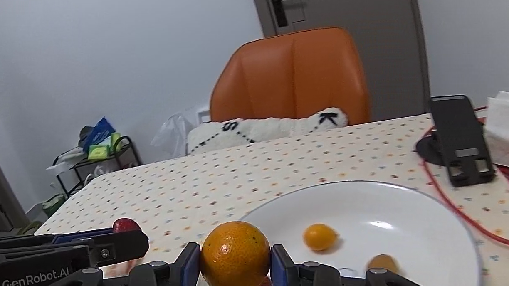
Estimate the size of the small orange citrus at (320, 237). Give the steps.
True size: about 2.6 cm
Opposite edges: (309, 249), (331, 227)
Size in pixels = sqrt((331 - 309)^2 + (249 - 227)^2) = 31 px
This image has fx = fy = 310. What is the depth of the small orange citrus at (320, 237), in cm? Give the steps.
Distance from the camera = focal length * true size / size in pixels = 310 * 2.6 / 31 = 26.0 cm
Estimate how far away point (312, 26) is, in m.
1.479
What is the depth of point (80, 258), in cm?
12.5
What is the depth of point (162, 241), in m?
0.353
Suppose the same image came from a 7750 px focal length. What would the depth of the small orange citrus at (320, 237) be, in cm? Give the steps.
Distance from the camera = focal length * true size / size in pixels = 7750 * 2.6 / 31 = 650.0 cm
